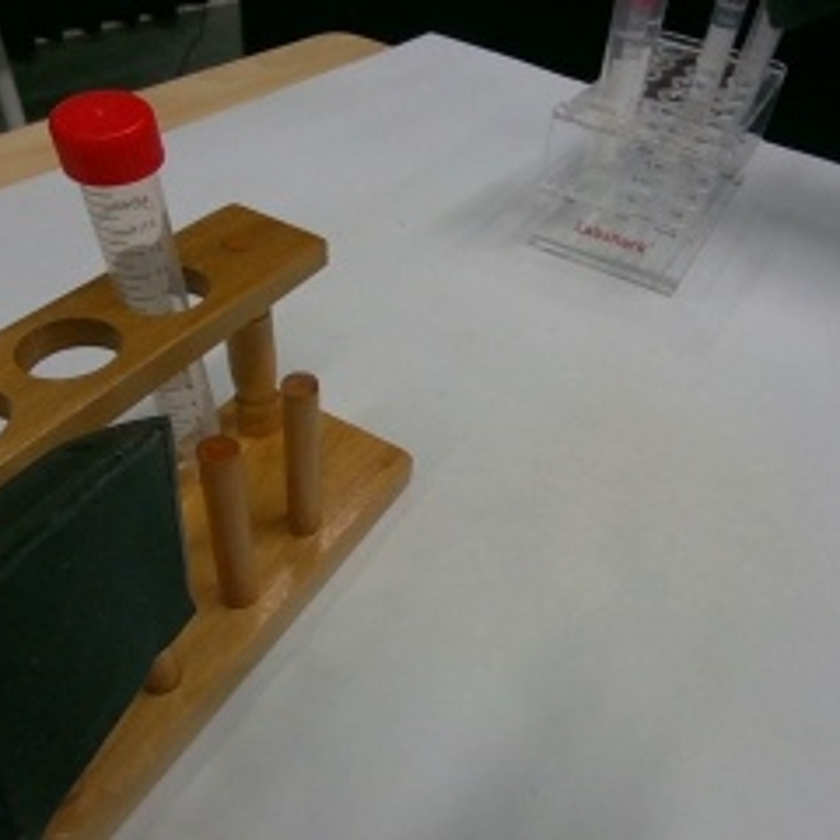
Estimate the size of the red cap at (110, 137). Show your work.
Real size ≈ 1.9 cm
Edges: (59, 150), (154, 126)
Size in the image = √((154 - 59)² + (150 - 126)²) = 98 px
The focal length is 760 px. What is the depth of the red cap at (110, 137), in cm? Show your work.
Distance = focal length × real size / size in the image = 760 × 1.9 / 98 = 14.7 cm
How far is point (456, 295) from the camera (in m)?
0.357
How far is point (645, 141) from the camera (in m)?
0.343
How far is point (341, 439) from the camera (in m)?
0.259
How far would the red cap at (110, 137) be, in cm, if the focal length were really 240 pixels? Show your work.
Distance = focal length × real size / size in the image = 240 × 1.9 / 98 = 4.7 cm
